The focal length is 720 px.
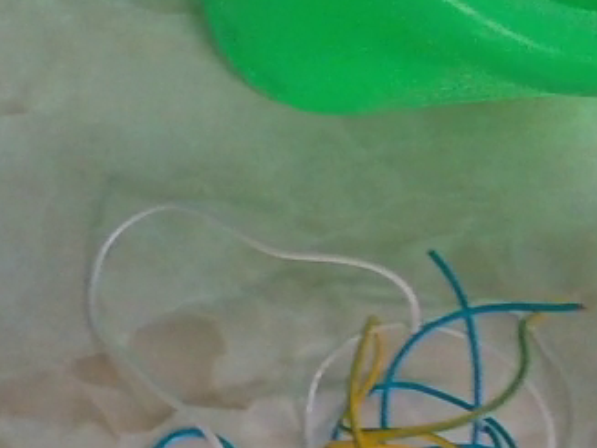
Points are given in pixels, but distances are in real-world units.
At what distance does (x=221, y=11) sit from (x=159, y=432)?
111 millimetres

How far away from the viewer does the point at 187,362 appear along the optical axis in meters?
0.179

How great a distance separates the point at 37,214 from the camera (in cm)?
17.0

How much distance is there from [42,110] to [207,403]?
8.6 centimetres

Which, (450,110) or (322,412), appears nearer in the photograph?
(322,412)

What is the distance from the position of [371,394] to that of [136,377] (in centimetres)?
6.8

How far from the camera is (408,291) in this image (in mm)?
218

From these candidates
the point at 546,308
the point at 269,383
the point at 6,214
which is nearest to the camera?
the point at 6,214

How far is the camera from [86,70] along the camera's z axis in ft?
0.616

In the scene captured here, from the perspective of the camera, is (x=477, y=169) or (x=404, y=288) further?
(x=477, y=169)

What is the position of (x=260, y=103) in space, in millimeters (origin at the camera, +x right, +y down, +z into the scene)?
(-12, -35, 212)

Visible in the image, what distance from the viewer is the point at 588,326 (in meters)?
0.250

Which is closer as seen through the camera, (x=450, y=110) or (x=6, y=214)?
(x=6, y=214)

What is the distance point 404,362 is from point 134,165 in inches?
3.72

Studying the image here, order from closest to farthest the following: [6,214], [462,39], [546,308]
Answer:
[462,39] < [6,214] < [546,308]

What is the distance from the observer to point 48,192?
0.569 feet

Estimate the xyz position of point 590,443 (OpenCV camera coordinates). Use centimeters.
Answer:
(9.0, 6.8, 23.6)

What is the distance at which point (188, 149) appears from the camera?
19.6 centimetres

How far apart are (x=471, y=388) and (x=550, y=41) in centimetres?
12.4

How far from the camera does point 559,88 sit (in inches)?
4.99

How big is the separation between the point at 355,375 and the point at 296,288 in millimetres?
28

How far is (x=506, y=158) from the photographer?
10.01 inches

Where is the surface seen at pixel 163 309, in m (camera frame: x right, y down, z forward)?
(-0.034, 0.022, 0.179)
